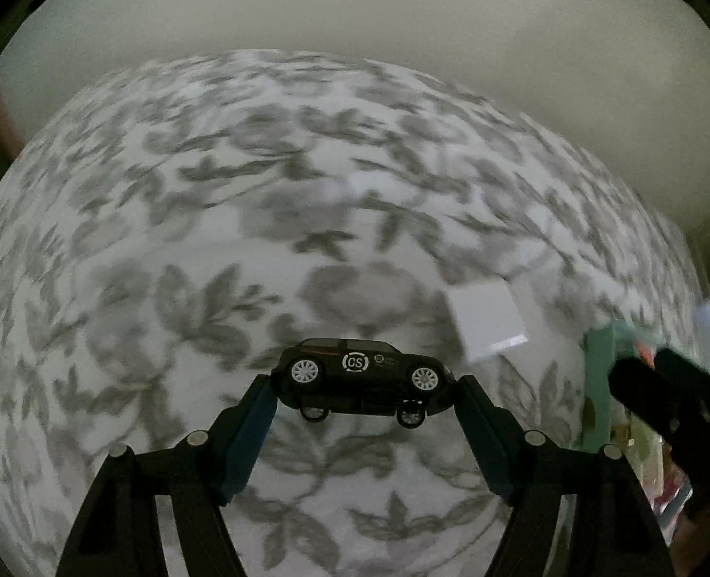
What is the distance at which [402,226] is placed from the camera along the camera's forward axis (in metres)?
0.183

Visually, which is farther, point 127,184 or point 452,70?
point 452,70

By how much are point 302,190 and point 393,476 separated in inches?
6.87

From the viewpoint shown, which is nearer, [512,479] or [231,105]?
[512,479]

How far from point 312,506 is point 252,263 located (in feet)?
0.449

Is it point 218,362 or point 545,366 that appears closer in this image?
point 218,362

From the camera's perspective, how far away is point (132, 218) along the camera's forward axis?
17.0 cm

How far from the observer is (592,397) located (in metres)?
0.146

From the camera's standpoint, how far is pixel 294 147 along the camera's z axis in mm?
210

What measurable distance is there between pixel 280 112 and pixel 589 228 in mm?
319

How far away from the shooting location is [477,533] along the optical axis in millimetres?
114

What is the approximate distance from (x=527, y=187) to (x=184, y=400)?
31.0 centimetres

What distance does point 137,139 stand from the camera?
20.6 cm

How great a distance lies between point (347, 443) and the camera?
0.435 feet

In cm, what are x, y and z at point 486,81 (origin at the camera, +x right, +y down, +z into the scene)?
(18.2, -29.7, 31.4)

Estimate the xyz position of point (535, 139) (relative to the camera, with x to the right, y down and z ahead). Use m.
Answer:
(0.215, -0.184, 0.276)

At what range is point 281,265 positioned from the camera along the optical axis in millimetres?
167

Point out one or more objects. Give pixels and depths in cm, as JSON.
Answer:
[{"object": "floral bedspread", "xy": [220, 261], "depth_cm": 16.3}, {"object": "small black toy car", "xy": [362, 381], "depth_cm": 10.2}, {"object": "teal box", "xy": [600, 371], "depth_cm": 14.6}, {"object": "white plug-in charger cube", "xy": [487, 321], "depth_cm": 13.9}]
